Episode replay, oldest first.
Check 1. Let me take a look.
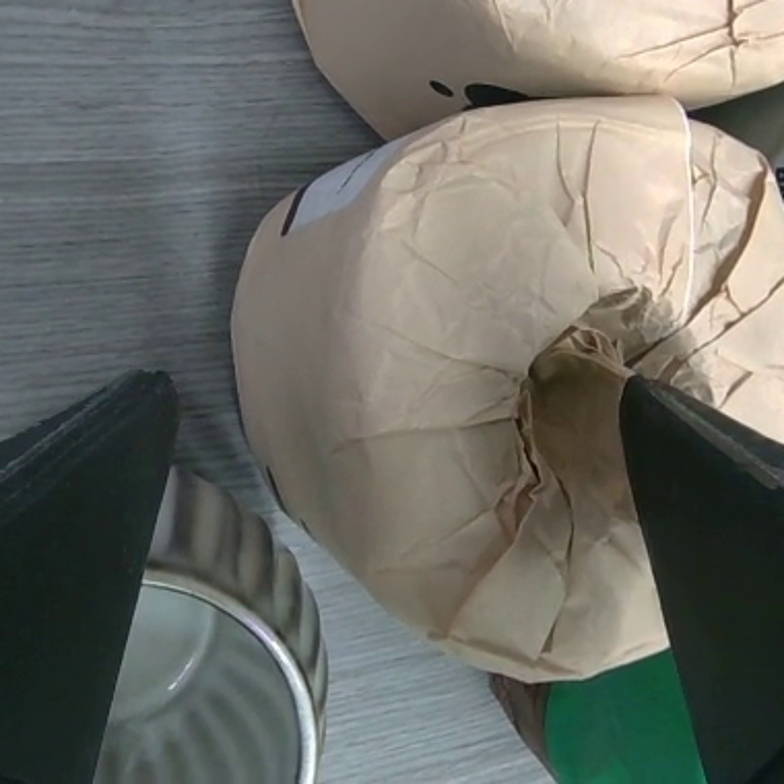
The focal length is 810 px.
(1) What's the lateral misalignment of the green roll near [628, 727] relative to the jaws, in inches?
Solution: 2.0 in right
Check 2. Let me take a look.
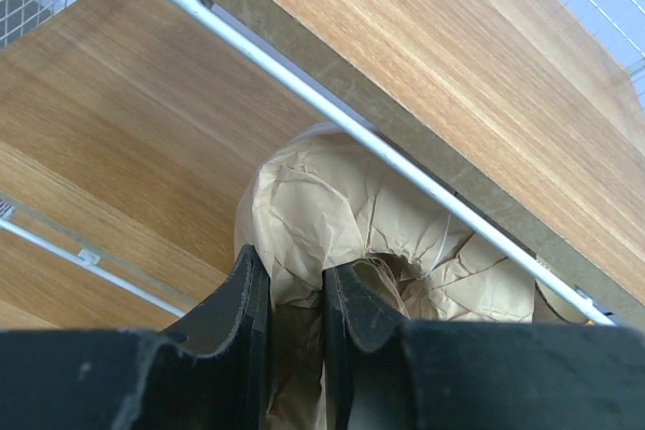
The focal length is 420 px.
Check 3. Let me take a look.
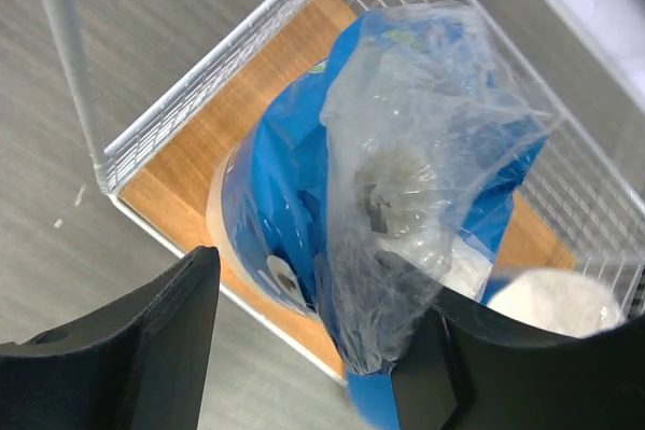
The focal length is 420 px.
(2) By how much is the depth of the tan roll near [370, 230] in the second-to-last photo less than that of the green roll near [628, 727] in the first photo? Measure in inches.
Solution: 2.3 in
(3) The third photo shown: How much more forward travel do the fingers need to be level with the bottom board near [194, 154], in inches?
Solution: 3.7 in
